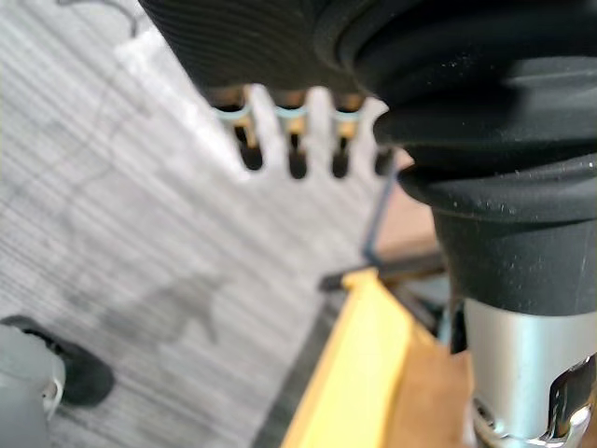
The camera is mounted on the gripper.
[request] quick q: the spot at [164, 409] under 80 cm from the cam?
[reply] yes
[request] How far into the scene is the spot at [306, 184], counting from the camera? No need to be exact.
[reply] 82 cm
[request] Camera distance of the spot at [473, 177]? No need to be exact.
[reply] 6 cm
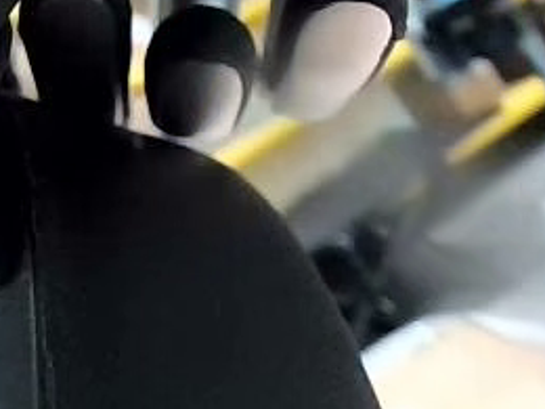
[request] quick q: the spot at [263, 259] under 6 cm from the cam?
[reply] no
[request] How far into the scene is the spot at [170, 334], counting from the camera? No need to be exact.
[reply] 8 cm
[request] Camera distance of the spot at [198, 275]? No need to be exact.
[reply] 8 cm
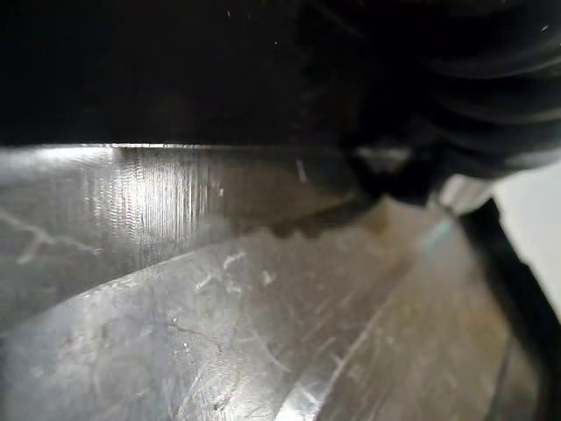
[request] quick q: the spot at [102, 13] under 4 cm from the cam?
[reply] no
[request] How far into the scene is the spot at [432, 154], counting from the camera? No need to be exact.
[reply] 9 cm
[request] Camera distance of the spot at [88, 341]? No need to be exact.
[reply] 7 cm
